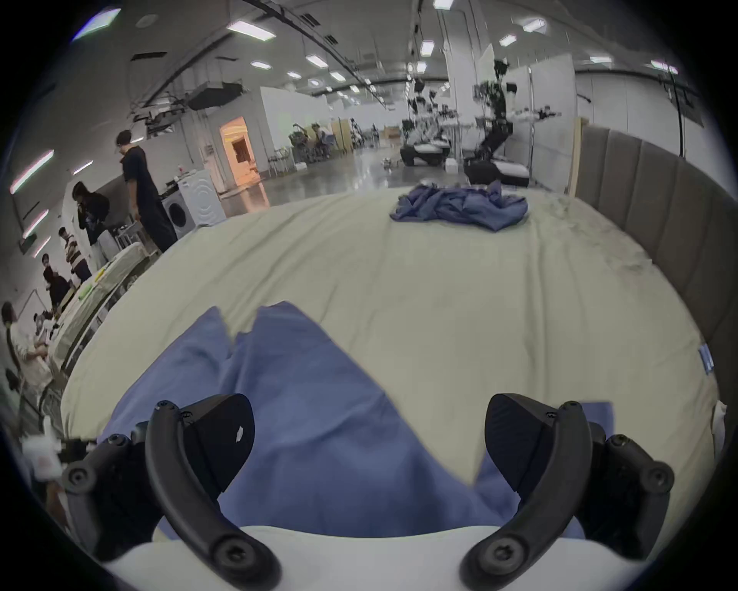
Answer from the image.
Question: need distance pixel column 230, row 291 to pixel column 246, row 195
(Unit: centimeters)
Answer: approx. 493.5 centimeters

Question: Determine whether pixel column 434, row 196 is located at a distance greater than 80 centimeters from the camera. Yes or no?
Answer: no

Question: How far does pixel column 454, row 179 lie from the point of view of this shot? (Unit: centimeters)
Answer: approx. 245.3 centimeters

Question: Range to pixel column 377, row 213? (Unit: centimeters)
Answer: approx. 56.1 centimeters

Question: Less than 10 centimeters between the lens and pixel column 461, row 336? Yes or no?
Answer: no

